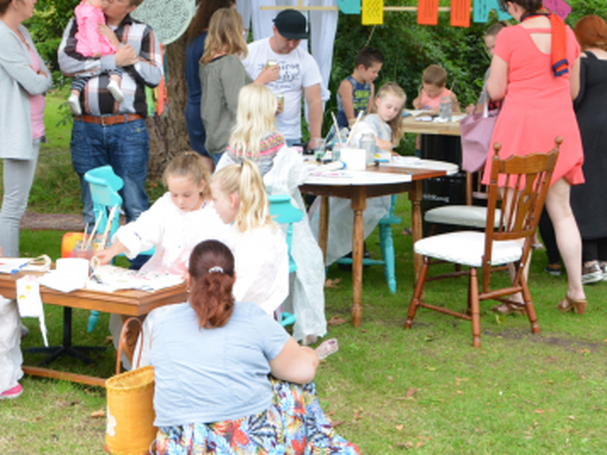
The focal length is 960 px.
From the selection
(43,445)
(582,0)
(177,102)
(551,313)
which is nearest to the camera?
(43,445)

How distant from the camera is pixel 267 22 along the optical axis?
830 cm

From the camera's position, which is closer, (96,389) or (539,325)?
(96,389)

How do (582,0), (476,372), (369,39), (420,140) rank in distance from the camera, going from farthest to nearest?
(582,0) > (369,39) > (420,140) > (476,372)

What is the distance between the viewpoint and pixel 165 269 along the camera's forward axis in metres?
4.59

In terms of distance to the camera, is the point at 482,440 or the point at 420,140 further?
the point at 420,140

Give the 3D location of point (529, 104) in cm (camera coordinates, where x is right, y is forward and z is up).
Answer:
(137, 578, 75)

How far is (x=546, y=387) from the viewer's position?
478 cm

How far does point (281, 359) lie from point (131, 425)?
70 centimetres

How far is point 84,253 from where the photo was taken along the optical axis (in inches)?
179

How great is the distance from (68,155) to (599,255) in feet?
22.5

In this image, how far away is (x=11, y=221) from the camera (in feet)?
19.0

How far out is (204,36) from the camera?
6222mm

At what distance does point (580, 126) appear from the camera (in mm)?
6509

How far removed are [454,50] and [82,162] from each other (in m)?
7.58

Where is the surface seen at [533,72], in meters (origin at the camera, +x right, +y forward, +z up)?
(1.38, 5.73, 0.94)

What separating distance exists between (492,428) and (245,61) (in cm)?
309

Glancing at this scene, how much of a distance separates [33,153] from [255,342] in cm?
286

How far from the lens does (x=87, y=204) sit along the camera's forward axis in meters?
5.95

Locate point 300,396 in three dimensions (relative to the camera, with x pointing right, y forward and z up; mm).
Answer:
(-12, 3796, -660)

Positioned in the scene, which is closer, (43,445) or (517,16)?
(43,445)

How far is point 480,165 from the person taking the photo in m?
6.73

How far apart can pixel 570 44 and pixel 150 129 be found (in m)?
4.81
